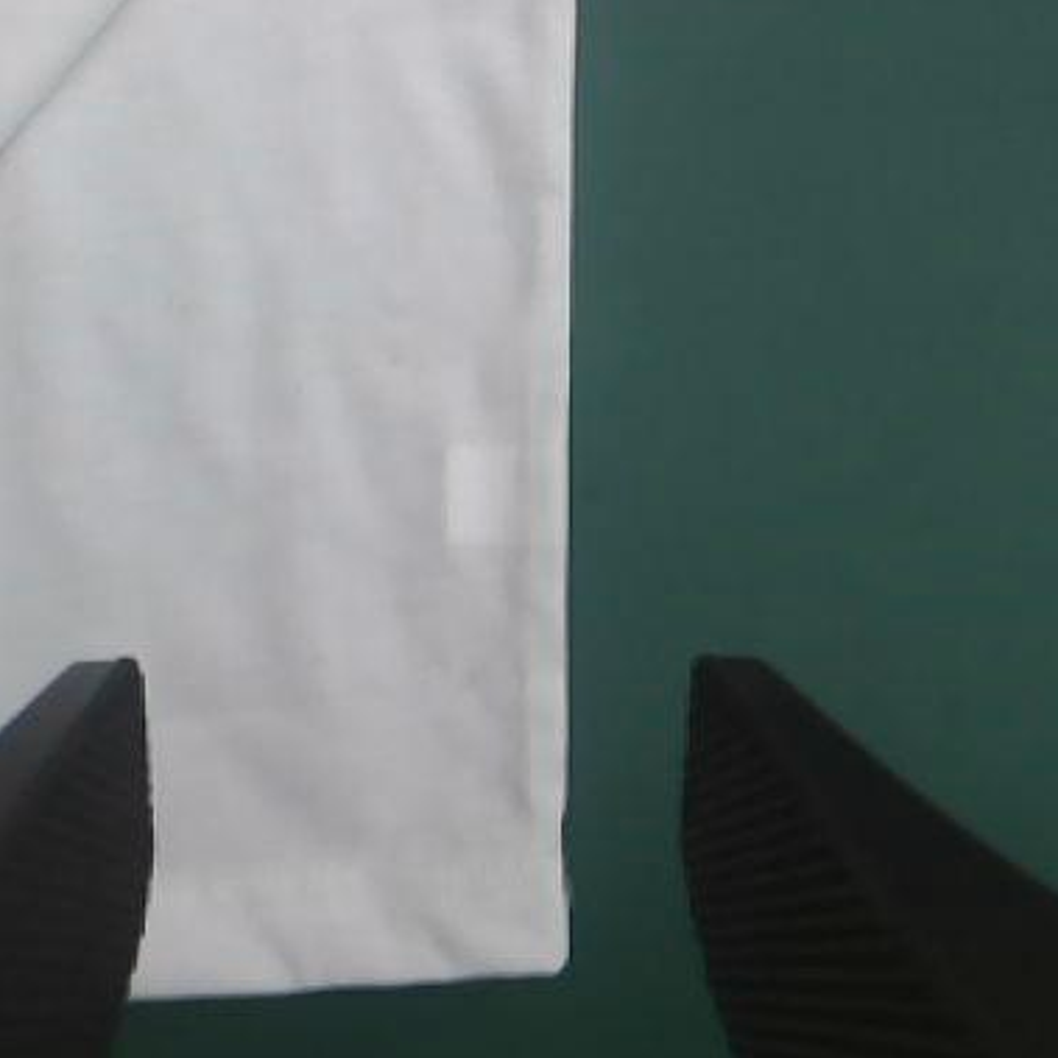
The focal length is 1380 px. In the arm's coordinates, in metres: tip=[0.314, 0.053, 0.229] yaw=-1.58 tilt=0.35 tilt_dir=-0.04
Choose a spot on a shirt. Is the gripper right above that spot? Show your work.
Shirt: pixel (62, 207)
Where the gripper would land: (388, 546)
Error right in the image ≈ -0.065 m
Error up in the image ≈ 0.063 m
Image right, in the arm's axes = (cos(yaw), sin(yaw)) = (cos(-1.58), sin(-1.58)) = (-0.009, -1.000)
Image up, in the arm's axes = (-sin(yaw), cos(yaw)) = (1.000, -0.009)
Move = error right × image right + error up × image up = -0.065 × (-0.009, -1.000) + 0.063 × (1.000, -0.009) = (0.064, 0.064) m
New position = tip + move = (0.314, 0.053) + (0.064, 0.064) = (0.378, 0.117) m
Length of the move = √(0.064² + 0.064²) = 0.091 m
Lined up (within 0.02 m)? 0.091 ≥ 0.02, so no
